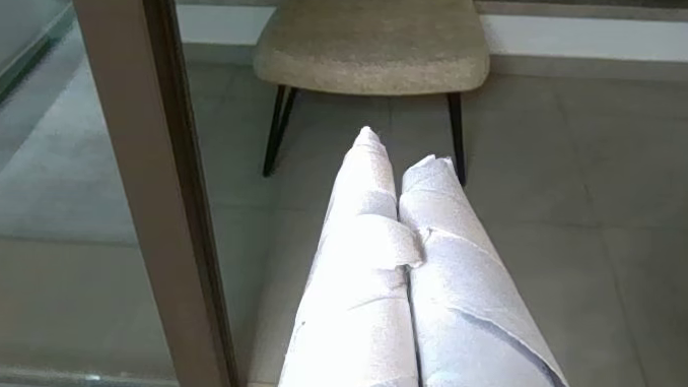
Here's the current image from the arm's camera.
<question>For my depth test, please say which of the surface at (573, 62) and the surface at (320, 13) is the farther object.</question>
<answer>The surface at (573, 62) is farther.</answer>
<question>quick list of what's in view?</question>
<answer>chair, framed glass panel, tiled floor, white-wrapped gripper fingers</answer>
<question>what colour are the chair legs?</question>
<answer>black</answer>
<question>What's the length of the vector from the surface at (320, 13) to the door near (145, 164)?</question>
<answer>Straight line: 1.18 meters.</answer>
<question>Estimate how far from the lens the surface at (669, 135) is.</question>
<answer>The surface at (669, 135) sits about 2.14 meters away.</answer>
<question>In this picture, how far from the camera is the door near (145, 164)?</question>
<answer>About 0.90 meters.</answer>
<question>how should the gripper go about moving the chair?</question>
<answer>Grip the edge of the seat and slide it slowly, keeping clear of the glass panel.</answer>
